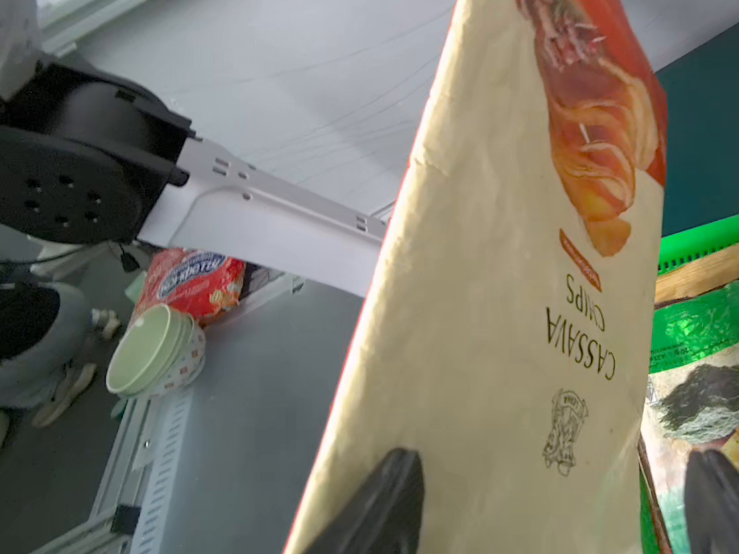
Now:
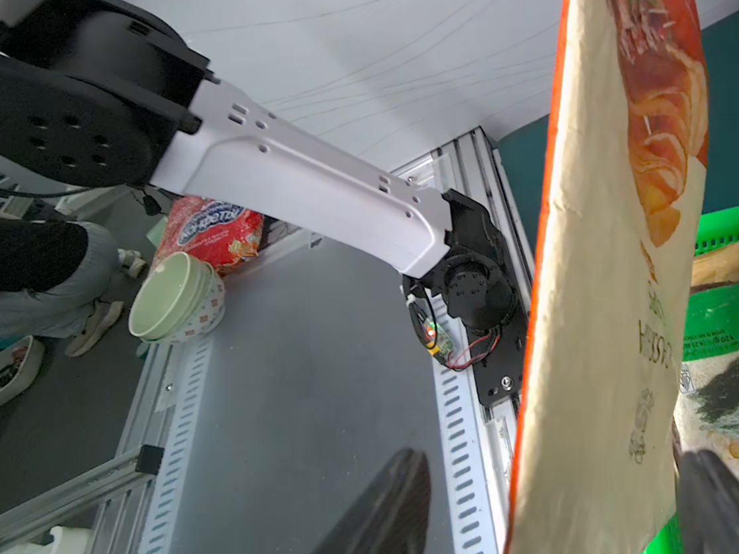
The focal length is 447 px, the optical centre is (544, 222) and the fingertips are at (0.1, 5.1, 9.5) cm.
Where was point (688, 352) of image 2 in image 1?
[651, 365]
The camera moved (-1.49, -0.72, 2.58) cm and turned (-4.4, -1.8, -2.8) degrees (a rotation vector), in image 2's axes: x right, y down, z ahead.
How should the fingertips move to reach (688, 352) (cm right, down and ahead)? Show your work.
In image 1: (651, 365)
Lens distortion: small
With the camera's turn undone = (651, 365) rotated by (4.4, 1.8, 2.8) degrees = (657, 334)
Disparity in x = 657 - 688 = -31 px
Pixels from centre = 657 - 544 = 113 px
Depth = (focal length * move right - pixels from centre * move ahead) / disparity = (447 * (-1.49) - 113 * 2.58) / (-31) = (-666.03 - 291.54) / (-31) = -957.57 / (-31) = 30.9 cm
Right of the camera ~ 9.9 cm
Down from the camera ~ 8.4 cm
From the fingertips = (right, down, depth) - fingertips = (9.9, 8.4, 30.9) - (0.1, 5.1, 9.5) = (9.8, 3.3, 21.4) cm
Between the fingers? no
